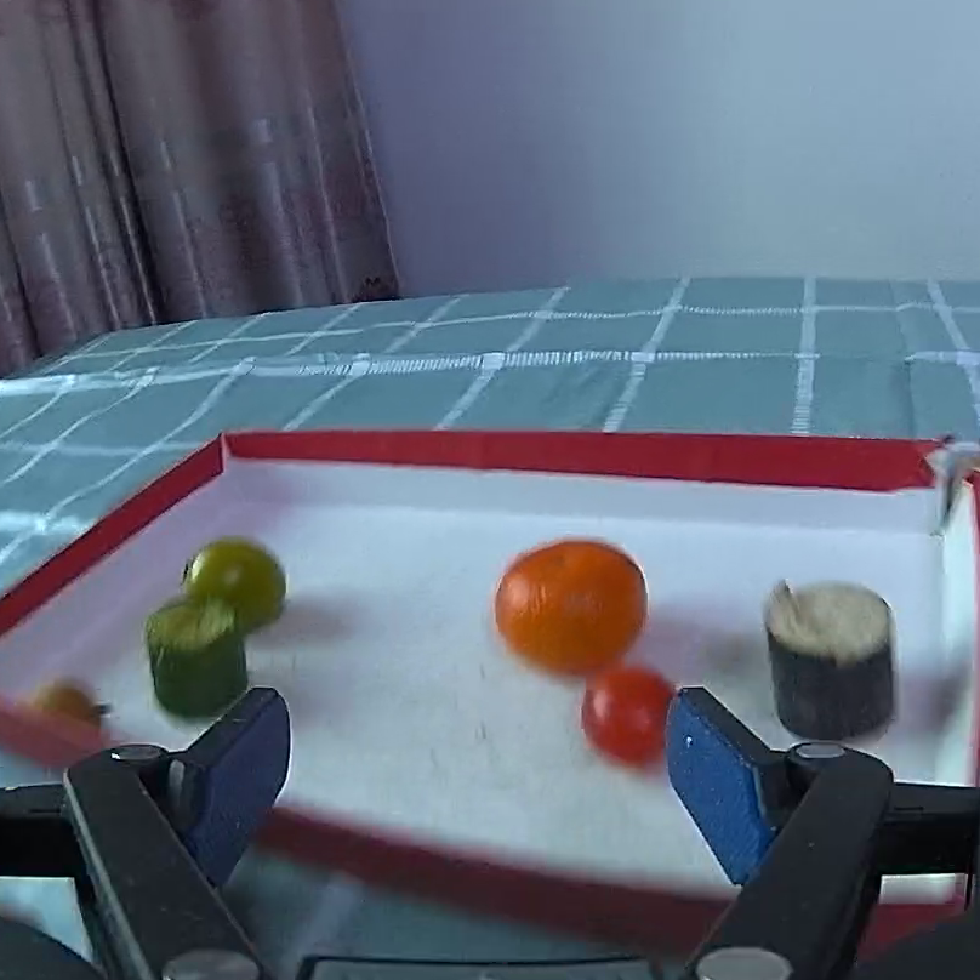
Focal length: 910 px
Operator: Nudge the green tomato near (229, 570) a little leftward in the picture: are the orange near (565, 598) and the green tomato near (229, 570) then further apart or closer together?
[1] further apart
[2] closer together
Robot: [1]
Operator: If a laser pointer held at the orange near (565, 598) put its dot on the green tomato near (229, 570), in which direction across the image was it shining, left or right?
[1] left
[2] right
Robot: [1]
